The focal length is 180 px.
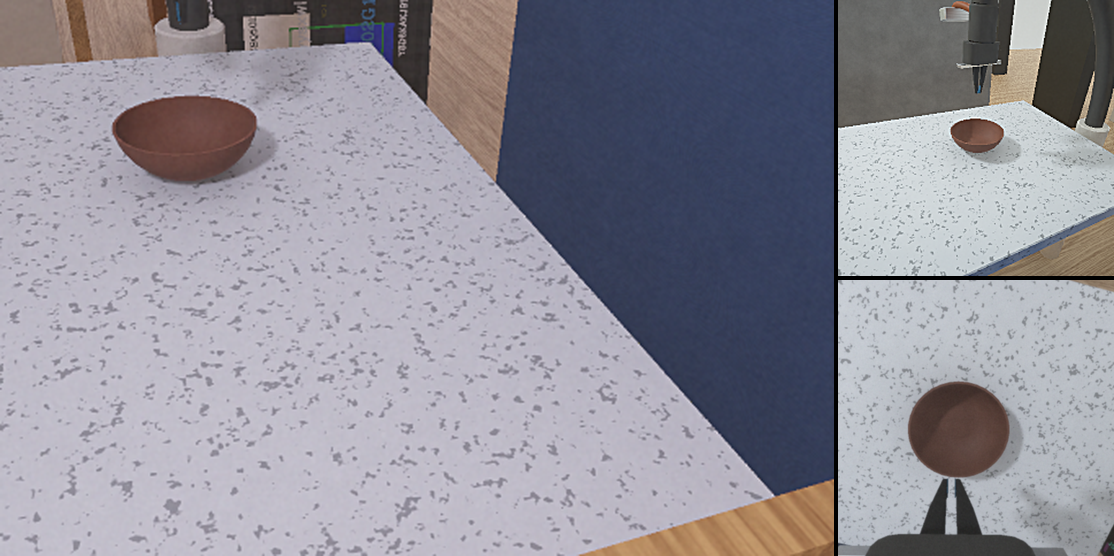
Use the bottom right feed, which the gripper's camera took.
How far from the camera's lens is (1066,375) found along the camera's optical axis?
0.289 meters

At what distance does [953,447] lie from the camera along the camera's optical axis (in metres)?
0.293

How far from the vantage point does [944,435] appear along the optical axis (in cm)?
28.9

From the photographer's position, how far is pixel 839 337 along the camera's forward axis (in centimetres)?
23.5

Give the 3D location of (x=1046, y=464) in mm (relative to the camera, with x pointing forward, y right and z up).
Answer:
(328, 112, -75)

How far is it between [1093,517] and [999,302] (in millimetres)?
390

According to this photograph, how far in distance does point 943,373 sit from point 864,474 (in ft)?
0.710

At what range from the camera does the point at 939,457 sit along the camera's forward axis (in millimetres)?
276

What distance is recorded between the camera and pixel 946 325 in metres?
0.249

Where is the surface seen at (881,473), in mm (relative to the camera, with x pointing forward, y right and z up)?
(300, -163, -94)

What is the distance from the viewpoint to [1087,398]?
0.995 ft

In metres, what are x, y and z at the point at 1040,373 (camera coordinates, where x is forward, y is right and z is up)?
(0.284, 0.091, 0.066)

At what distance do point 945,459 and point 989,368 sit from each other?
15.1cm

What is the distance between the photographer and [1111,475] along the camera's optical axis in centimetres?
34.6

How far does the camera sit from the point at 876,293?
0.741ft
